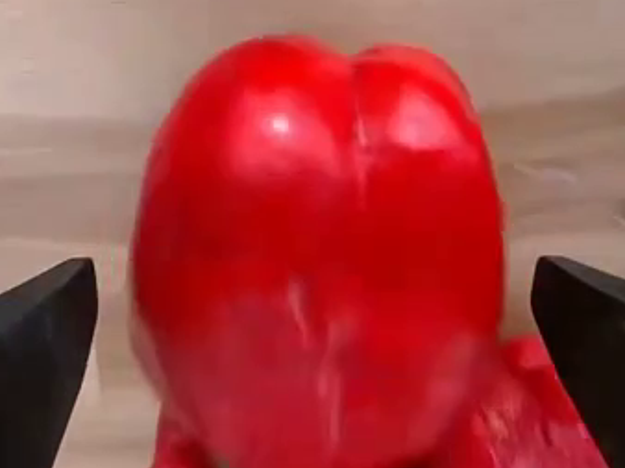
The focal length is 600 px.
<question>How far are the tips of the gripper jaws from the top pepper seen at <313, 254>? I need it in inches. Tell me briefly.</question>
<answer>The distance from the fingertips to the top pepper seen at <313, 254> is 0.3 in.</answer>
